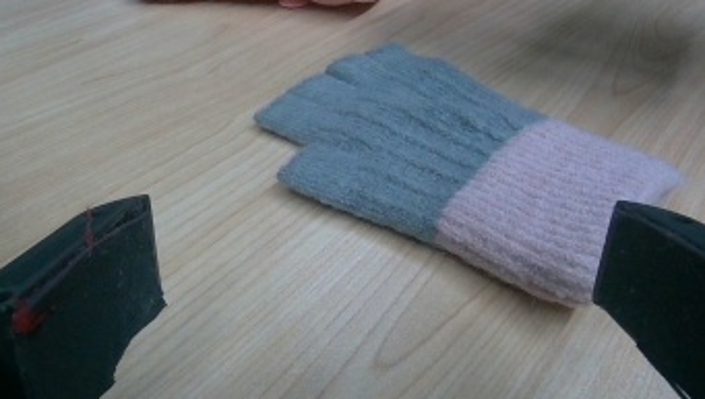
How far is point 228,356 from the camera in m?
0.129

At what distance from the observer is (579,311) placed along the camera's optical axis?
13.9 cm

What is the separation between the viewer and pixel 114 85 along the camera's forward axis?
9.51 inches

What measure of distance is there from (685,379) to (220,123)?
194 millimetres

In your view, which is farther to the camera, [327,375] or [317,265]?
[317,265]

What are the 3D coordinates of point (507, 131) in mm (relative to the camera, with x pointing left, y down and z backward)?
(-63, -28, -184)

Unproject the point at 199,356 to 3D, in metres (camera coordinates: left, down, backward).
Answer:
(0.045, 0.046, -0.129)

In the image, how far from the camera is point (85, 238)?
0.069 m

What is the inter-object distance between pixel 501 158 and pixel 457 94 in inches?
2.10

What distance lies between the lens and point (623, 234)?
0.273 feet

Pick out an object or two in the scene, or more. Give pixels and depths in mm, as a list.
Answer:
- pink cuff (542,207): 146 mm

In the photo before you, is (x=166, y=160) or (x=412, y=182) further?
(x=166, y=160)

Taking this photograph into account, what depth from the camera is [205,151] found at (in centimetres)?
19.7

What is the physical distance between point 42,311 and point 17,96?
0.239 metres

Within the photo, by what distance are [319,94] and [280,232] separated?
0.266 feet

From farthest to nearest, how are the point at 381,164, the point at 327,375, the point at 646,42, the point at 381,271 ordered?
1. the point at 646,42
2. the point at 381,164
3. the point at 381,271
4. the point at 327,375

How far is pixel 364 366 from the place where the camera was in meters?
0.127

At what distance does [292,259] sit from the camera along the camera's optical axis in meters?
0.154
